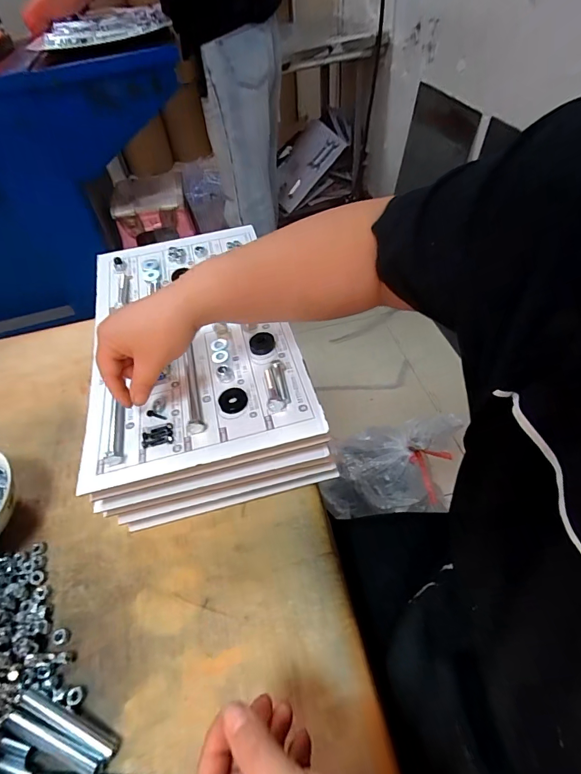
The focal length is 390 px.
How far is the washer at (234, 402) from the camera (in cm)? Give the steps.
Opposite edges: (217, 401), (248, 401)
Actual span ≈ 3.2 cm
Span in pixels = 248 − 217 = 31 px
Distance from the camera = focal length × actual span ÷ span in pixels = 390 × 3.2 ÷ 31 = 40.3 cm
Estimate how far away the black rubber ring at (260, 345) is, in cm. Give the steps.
Opposite edges: (249, 343), (276, 343)
Actual span ≈ 3.1 cm
Span in pixels = 276 − 249 = 27 px
Distance from the camera = focal length × actual span ÷ span in pixels = 390 × 3.1 ÷ 27 = 44.8 cm
